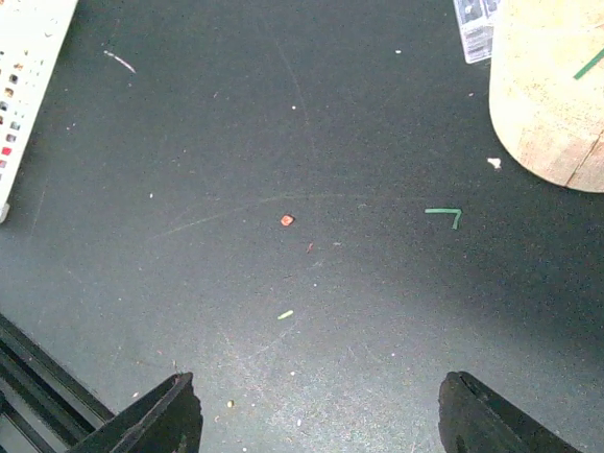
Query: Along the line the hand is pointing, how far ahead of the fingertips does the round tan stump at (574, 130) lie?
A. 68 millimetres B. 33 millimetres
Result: A
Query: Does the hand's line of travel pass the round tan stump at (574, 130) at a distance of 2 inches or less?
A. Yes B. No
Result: B
